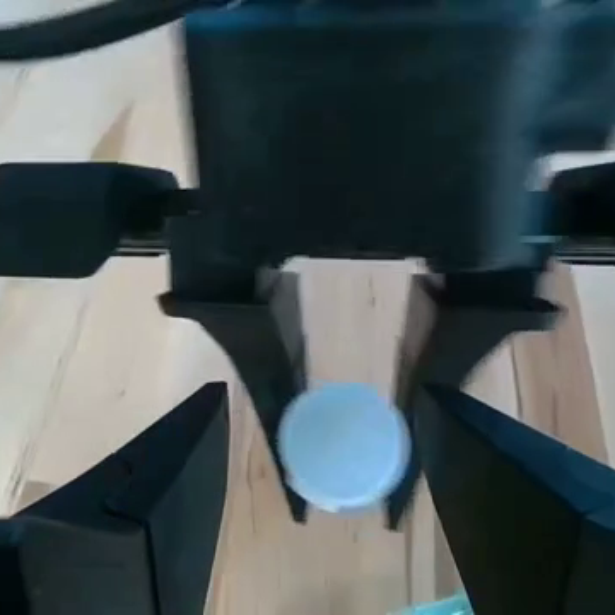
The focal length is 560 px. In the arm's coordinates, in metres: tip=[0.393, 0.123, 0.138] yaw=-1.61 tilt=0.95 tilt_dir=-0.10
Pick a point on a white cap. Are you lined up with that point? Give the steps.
White cap: at (342, 426)
Going straight down, the gripper lands at: (314, 447)
Gap right in the picture ≈ 0.007 m
Gap up in the picture ≈ 0.005 m
Picture right, in the arm's axes = (cos(yaw), sin(yaw)) = (cos(-1.61), sin(-1.61)) = (-0.039, -0.999)
Picture up, in the arm's axes = (-sin(yaw), cos(yaw)) = (0.999, -0.039)
Move = gap right * picture right + gap up * picture up = 0.007 * (-0.039, -0.999) + 0.005 * (0.999, -0.039) = (0.005, -0.007) m
New position = tip + move = (0.393, 0.123) + (0.005, -0.007) = (0.398, 0.116) m
Distance to move = sqrt(0.005^2 + (-0.007)^2) = 0.009 m
Lined up (within 0.02 m)? 0.009 < 0.02, so yes
